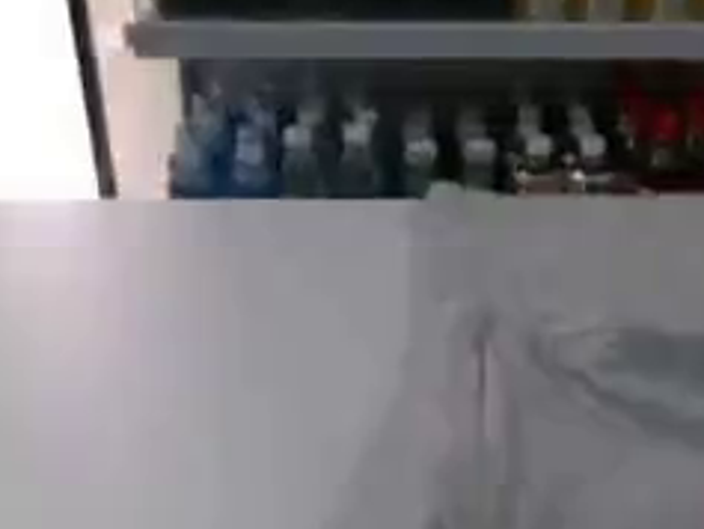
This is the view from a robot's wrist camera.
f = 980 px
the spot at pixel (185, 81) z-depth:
150.4 cm
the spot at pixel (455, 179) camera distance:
126.6 cm
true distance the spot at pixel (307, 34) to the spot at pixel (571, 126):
37.2 cm
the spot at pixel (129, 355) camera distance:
34.0 cm
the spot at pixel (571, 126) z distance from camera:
129.6 cm
